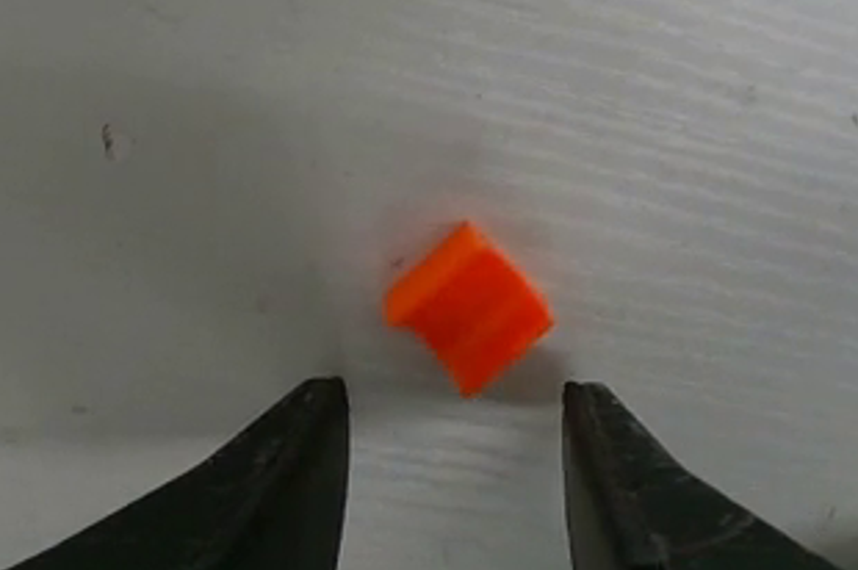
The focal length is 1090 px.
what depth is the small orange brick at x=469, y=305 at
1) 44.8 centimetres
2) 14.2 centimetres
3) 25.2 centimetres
2)
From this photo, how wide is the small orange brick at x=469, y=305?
1.9 centimetres
